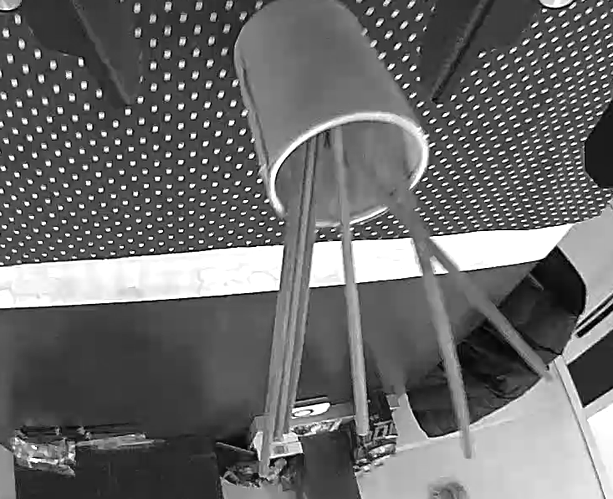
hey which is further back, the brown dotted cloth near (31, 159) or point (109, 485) Point (109, 485)
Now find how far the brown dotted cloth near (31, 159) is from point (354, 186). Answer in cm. Around 21.8 centimeters
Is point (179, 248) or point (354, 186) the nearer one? Point (354, 186)
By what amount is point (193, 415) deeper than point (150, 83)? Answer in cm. Around 54.1 centimeters
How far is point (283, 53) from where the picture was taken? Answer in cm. Around 24.6 centimeters
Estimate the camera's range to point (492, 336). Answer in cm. Around 86.6 centimeters
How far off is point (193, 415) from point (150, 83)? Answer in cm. Around 67.1 centimeters
